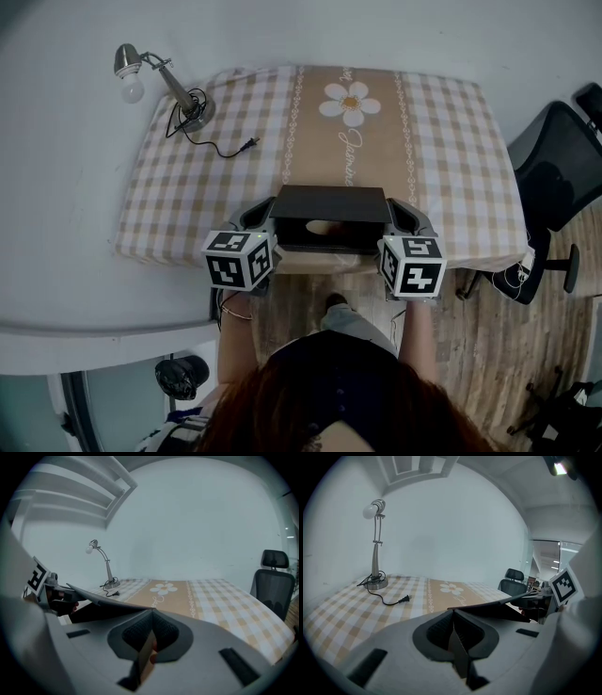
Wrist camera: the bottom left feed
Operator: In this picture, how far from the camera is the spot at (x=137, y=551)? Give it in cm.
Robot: It's roughly 64.7cm from the lens.
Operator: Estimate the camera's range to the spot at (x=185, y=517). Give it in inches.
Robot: I'd estimate 17.0in.
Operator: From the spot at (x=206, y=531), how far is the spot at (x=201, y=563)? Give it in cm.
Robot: That's roughly 25.8cm.
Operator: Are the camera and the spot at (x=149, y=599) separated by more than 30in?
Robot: No
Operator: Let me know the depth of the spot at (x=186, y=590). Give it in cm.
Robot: Somewhere near 37.8cm.
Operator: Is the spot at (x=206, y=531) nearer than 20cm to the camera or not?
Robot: No
